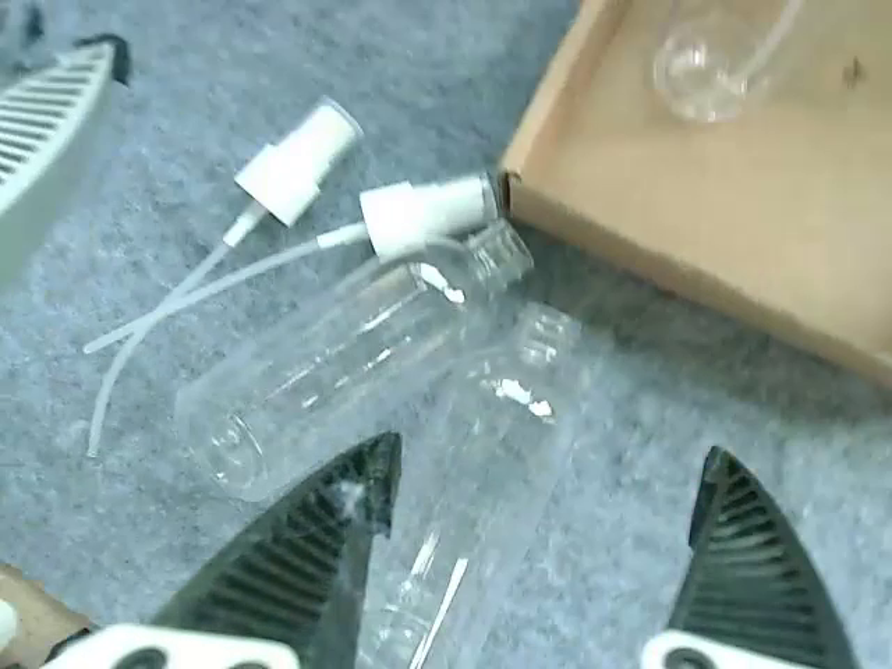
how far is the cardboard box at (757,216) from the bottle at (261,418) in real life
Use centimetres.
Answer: 17.5 centimetres
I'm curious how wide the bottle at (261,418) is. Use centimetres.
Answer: 4.2 centimetres
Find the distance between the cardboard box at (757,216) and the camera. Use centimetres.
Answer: 20.0 centimetres
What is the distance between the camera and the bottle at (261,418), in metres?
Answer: 0.212 metres
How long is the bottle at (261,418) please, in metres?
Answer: 0.130 metres
